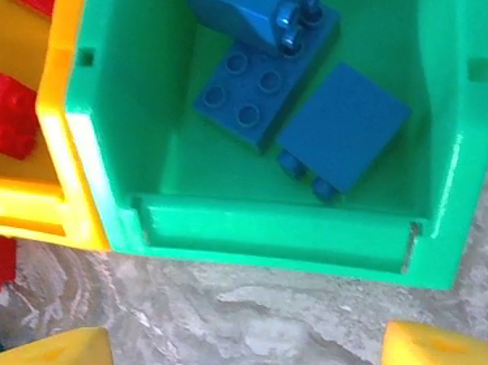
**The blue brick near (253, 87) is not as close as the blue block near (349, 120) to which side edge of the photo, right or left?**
right

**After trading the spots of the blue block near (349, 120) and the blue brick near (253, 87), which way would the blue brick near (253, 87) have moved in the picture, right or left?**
right

